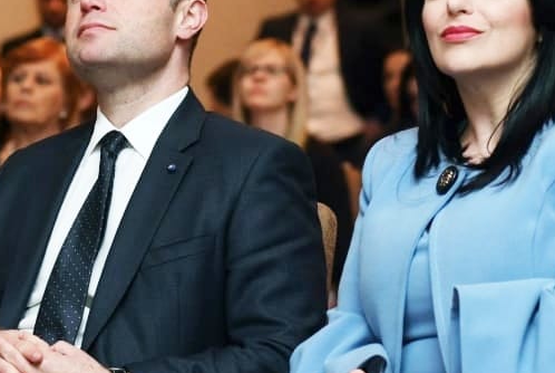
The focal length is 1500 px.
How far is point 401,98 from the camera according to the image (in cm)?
562

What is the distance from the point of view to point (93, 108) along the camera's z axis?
5.07 meters

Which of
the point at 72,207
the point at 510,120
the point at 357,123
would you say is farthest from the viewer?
the point at 357,123

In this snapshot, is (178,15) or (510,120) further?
(178,15)

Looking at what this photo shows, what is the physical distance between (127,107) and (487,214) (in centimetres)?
86

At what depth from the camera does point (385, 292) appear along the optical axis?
2240mm

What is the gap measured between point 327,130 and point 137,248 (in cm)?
477

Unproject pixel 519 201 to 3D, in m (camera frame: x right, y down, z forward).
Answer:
(0.34, 0.02, 2.13)

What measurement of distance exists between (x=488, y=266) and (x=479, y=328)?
13 centimetres

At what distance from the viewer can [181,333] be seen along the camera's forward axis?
2.51m

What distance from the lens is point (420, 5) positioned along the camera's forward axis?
2.43 meters

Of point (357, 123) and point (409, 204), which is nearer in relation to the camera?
point (409, 204)

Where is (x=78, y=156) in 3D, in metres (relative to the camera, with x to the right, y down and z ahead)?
(-0.37, -0.06, 2.79)

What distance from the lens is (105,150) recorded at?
2.71m

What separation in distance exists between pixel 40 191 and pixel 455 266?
94 cm

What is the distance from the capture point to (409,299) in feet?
7.31

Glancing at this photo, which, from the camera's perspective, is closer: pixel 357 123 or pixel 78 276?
pixel 78 276

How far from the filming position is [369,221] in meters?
2.33

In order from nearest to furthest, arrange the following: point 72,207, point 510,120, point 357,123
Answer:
1. point 510,120
2. point 72,207
3. point 357,123

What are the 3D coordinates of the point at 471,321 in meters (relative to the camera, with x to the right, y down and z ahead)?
(0.26, 0.18, 2.04)

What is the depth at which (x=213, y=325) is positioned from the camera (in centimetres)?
254

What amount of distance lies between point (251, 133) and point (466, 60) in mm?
537

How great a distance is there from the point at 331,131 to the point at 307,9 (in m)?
0.62
